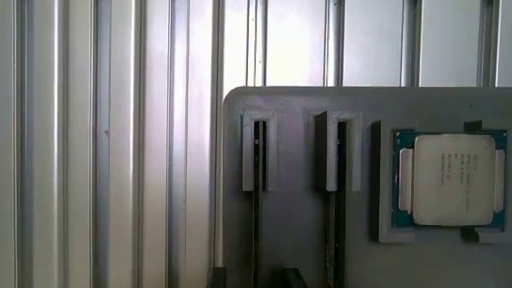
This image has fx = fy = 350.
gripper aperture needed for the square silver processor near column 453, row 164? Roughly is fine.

Approximately 38 millimetres.

